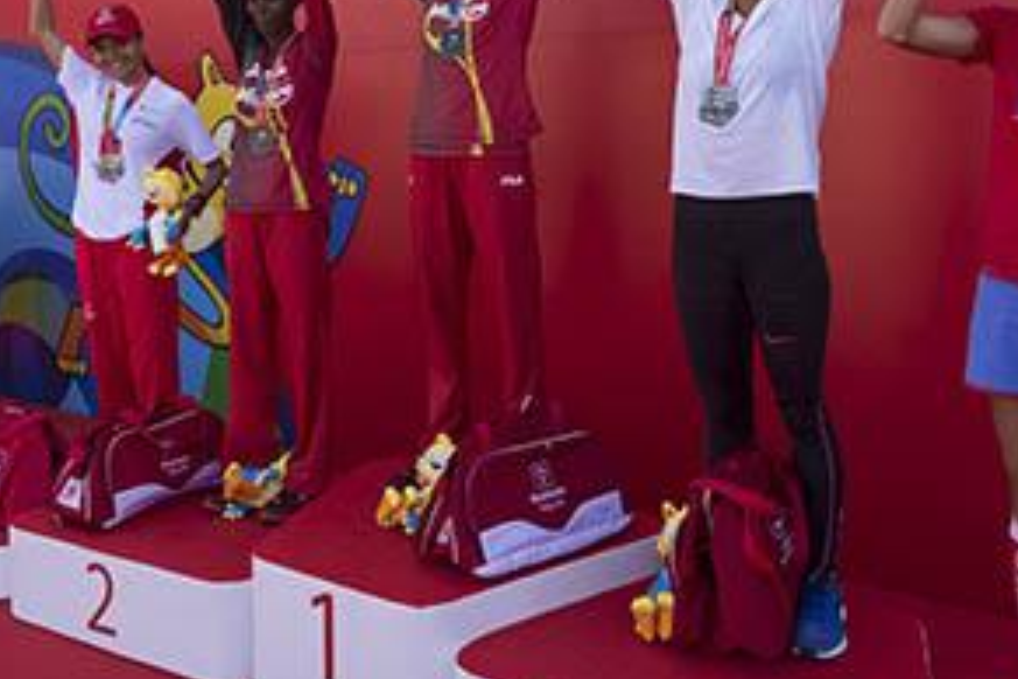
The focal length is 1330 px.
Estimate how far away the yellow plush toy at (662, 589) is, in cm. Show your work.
Endpoints: (667, 501), (651, 642)
Physical size ≈ 26.7 cm
Size in pixels = √((667 - 651)² + (642 - 501)²) = 142 px
Depth = focal length × physical size / size in pixels = 1330 × 26.7 / 142 = 250.1 cm
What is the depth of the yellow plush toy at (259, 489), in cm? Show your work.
Endpoints: (221, 485), (286, 485)
Physical size ≈ 16.7 cm
Size in pixels = 286 - 221 = 65 px
Depth = focal length × physical size / size in pixels = 1330 × 16.7 / 65 = 341.7 cm
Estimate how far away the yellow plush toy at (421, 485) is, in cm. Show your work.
Endpoints: (441, 433), (394, 530)
Physical size ≈ 24.3 cm
Size in pixels = √((441 - 394)² + (530 - 433)²) = 108 px
Depth = focal length × physical size / size in pixels = 1330 × 24.3 / 108 = 299.2 cm
